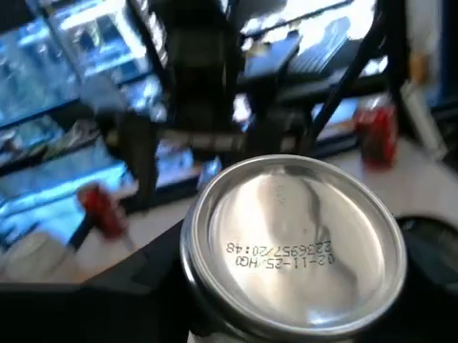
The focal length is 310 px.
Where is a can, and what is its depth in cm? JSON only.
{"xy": [376, 123], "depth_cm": 49.3}
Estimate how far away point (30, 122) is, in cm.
243.7
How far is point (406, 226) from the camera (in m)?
0.423
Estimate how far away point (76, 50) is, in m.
2.722
